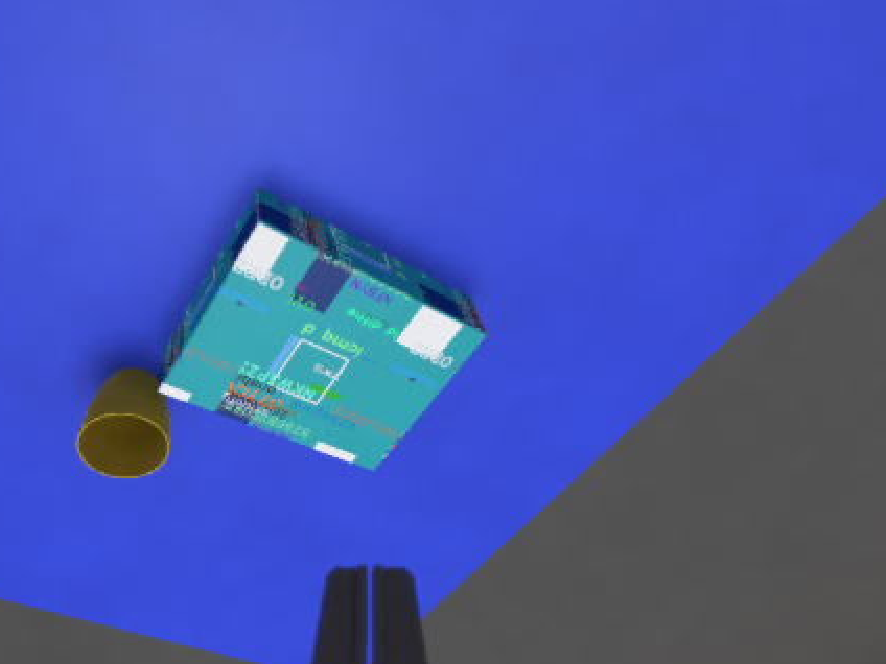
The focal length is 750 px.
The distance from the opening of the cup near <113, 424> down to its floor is 4.7 centimeters.
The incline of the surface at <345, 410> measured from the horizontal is 0 degrees.
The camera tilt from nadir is 37 degrees.
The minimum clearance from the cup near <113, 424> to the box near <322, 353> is 1.0 centimeters.
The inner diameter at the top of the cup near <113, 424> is 4.7 centimeters.
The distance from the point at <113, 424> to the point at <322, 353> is 14.2 centimeters.
